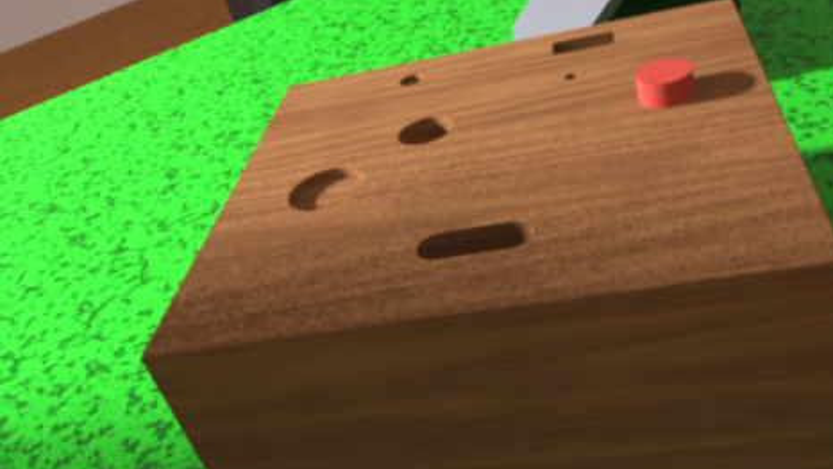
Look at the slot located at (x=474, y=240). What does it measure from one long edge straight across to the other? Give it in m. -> 0.012
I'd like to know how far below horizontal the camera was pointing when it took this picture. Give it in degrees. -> 31
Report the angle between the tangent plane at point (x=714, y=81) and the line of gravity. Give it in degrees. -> 90
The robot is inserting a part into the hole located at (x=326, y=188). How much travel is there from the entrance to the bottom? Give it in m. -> 0.004
